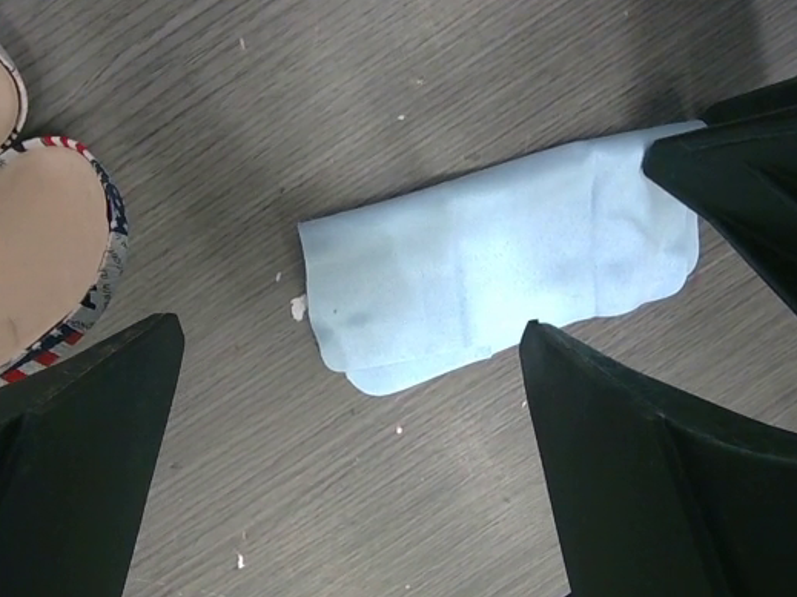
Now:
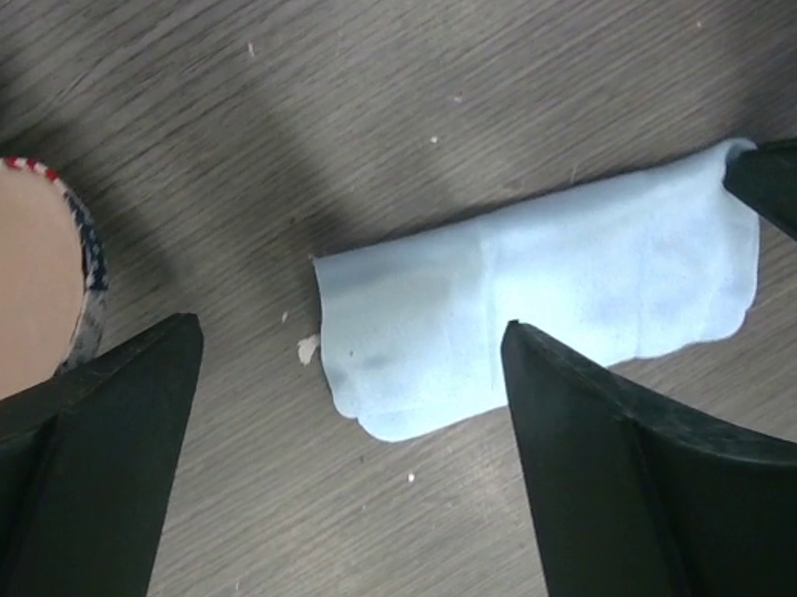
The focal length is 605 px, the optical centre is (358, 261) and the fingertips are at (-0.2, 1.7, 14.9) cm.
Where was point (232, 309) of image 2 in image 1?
[232, 270]
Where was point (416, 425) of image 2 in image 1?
[400, 380]
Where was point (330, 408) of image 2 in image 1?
[320, 364]
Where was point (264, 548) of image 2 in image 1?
[267, 498]
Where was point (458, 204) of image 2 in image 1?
[425, 175]
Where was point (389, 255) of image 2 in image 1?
[366, 219]
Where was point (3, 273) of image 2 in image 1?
[41, 232]
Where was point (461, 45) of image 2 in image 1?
[419, 36]
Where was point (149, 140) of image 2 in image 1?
[159, 122]
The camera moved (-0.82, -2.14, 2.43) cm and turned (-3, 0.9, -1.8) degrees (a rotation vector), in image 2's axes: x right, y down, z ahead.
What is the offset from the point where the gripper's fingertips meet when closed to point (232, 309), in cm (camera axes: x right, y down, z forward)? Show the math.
Same point in image 1: (232, 270)
Lens distortion: small
Without the rotation = (232, 270) rotated by (3, -0.9, 1.8) degrees = (222, 234)
Parallax in y = 234 - 309 = -75 px
Pixels from centre = 234 - 261 = -27 px
Depth = (focal length * move down - pixels from centre * move ahead) / parallax = (605 * (-2.14) - (-27) * 2.43) / (-75) = (-1294.7 - (-65.61)) / (-75) = -1229.09 / (-75) = 16.4 cm
Right of the camera = (x - centre x) * depth / focal length = (232 - 358) * 16.4 / 605 = -3.4 cm
Down from the camera = (y - centre y) * depth / focal length = (309 - 261) * 16.4 / 605 = 1.3 cm
Offset = (right, down, depth) - fingertips = (-3.4, 1.3, 16.4) - (-0.2, 1.7, 14.9) = (-3.2, -0.4, 1.5) cm
Between the fingers? maybe
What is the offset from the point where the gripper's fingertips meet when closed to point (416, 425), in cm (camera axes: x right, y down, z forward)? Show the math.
Same point in image 1: (400, 380)
Lens distortion: small
Without the rotation = (400, 380) rotated by (3, -0.9, 1.8) degrees = (387, 348)
Parallax in y = 348 - 425 = -77 px
Pixels from centre = 348 - 261 = 87 px
Depth = (focal length * move down - pixels from centre * move ahead) / parallax = (605 * (-2.14) - 87 * 2.43) / (-77) = (-1294.7 - 211.41) / (-77) = -1506.11 / (-77) = 19.6 cm
Right of the camera = (x - centre x) * depth / focal length = (416 - 358) * 19.6 / 605 = 1.9 cm
Down from the camera = (y - centre y) * depth / focal length = (425 - 261) * 19.6 / 605 = 5.3 cm
Offset = (right, down, depth) - fingertips = (1.9, 5.3, 19.6) - (-0.2, 1.7, 14.9) = (2.1, 3.6, 4.7) cm
Between the fingers? no
